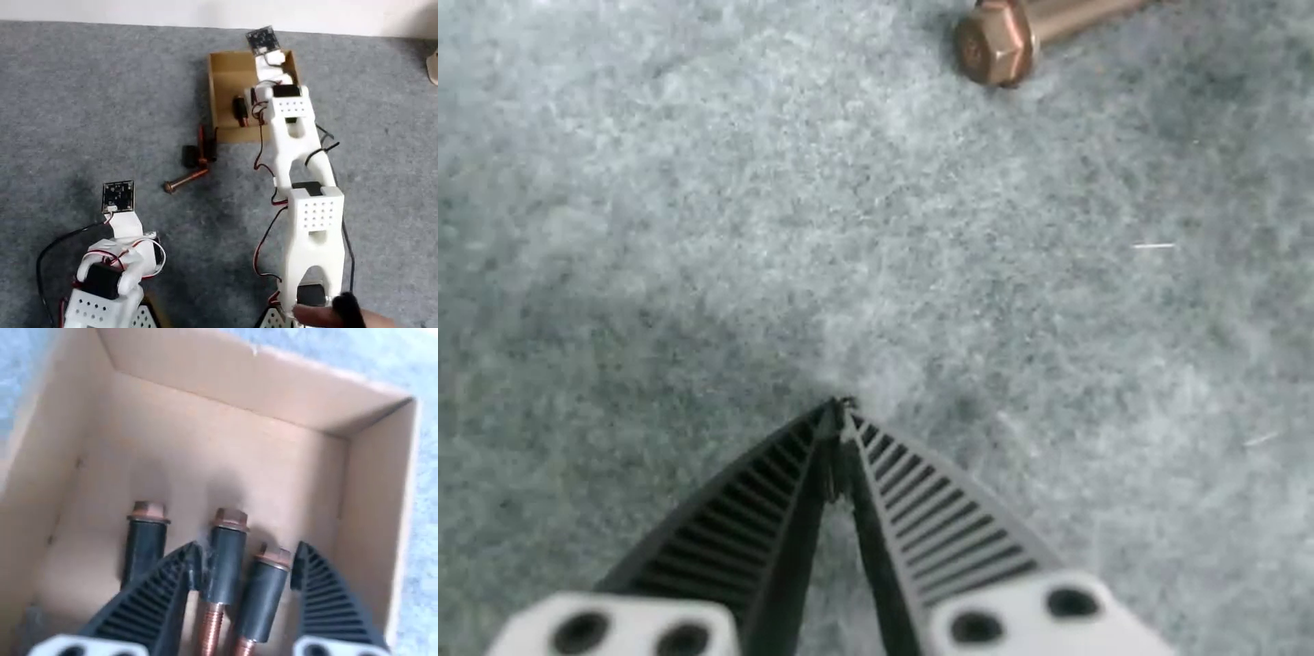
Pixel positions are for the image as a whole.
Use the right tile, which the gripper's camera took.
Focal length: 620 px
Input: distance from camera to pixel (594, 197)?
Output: 122 millimeters
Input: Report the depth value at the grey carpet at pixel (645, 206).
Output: 123 millimeters
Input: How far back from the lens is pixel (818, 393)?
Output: 126 millimeters
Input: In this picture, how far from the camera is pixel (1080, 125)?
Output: 133 millimeters
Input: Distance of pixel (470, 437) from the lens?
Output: 118 millimeters
